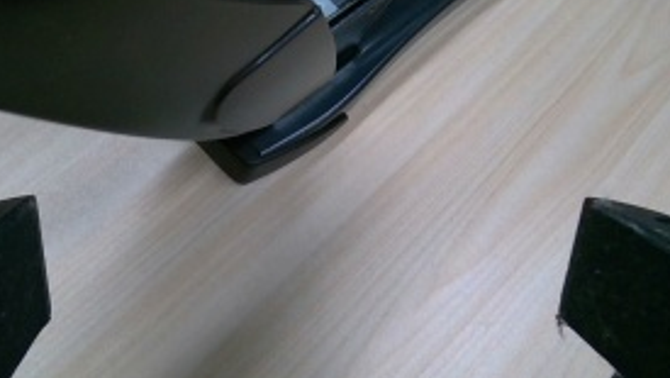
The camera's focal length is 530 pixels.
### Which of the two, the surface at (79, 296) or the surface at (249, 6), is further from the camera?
The surface at (79, 296).

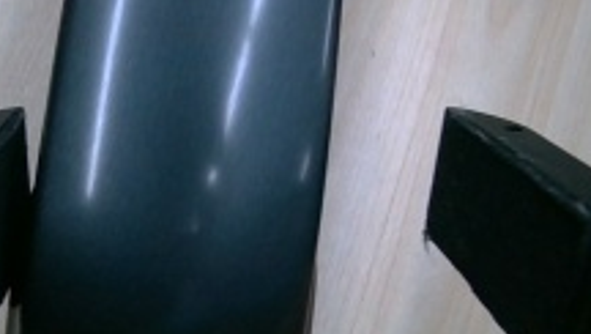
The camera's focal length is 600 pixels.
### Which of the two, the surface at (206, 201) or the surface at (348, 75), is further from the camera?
The surface at (348, 75).

